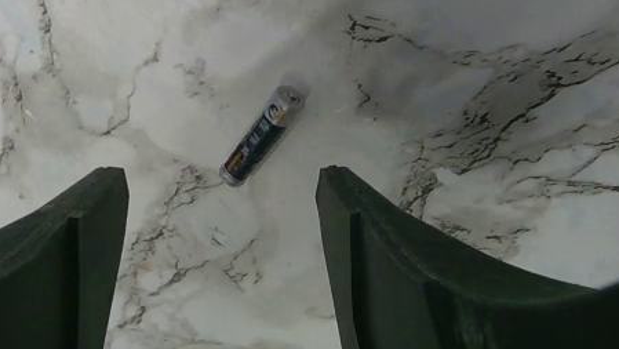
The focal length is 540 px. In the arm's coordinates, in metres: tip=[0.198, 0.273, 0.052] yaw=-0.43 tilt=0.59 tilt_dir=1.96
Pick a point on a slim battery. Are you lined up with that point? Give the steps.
Slim battery: pixel (286, 104)
Spot straight below the gripper: (266, 133)
Error right in the picture ≈ 0.006 m
Error up in the picture ≈ 0.011 m
Picture right, in the arm's axes = (cos(yaw), sin(yaw)) = (cos(-0.43), sin(-0.43)) = (0.909, -0.417)
Picture up, in the arm's axes = (-sin(yaw), cos(yaw)) = (0.417, 0.909)
Move = error right × picture right + error up × picture up = 0.006 × (0.909, -0.417) + 0.011 × (0.417, 0.909) = (0.010, 0.007) m
Goal = tip + move = (0.198, 0.273) + (0.010, 0.007) = (0.208, 0.280) m
Distance to move = √(0.010² + 0.007²) = 0.012 m
Lined up (within 0.02 m)? 0.012 < 0.02, so yes
